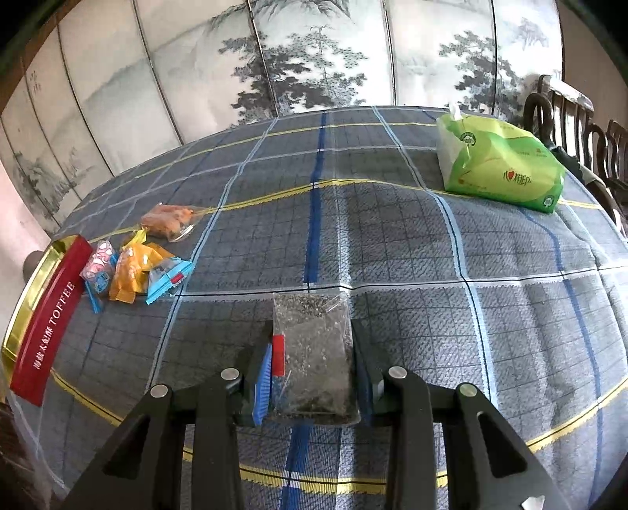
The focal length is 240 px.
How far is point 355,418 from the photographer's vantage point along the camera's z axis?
3.22 inches

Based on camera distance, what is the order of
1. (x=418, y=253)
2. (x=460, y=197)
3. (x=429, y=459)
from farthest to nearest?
(x=460, y=197) → (x=418, y=253) → (x=429, y=459)

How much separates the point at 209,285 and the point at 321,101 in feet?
3.030

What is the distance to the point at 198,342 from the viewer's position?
13.9cm

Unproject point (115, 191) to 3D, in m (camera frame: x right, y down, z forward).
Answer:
(-0.487, -0.184, 0.426)

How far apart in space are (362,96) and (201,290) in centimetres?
98.2

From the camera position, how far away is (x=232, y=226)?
212 mm

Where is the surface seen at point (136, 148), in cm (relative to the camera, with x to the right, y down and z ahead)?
(-89.9, -59.9, 87.9)

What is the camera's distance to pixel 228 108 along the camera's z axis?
0.804m

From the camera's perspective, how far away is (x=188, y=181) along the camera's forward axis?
316 mm

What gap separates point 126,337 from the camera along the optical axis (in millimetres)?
149

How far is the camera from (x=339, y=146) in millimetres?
290

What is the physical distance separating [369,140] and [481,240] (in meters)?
0.218

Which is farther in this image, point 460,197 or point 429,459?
point 460,197

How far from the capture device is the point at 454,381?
9.8 centimetres

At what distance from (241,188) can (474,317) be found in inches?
10.01

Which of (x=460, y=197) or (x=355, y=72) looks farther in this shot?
(x=355, y=72)

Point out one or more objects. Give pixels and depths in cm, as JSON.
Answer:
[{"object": "big table", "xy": [393, 243], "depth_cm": 16.2}, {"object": "green tissue pack", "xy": [499, 165], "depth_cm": 15.1}]
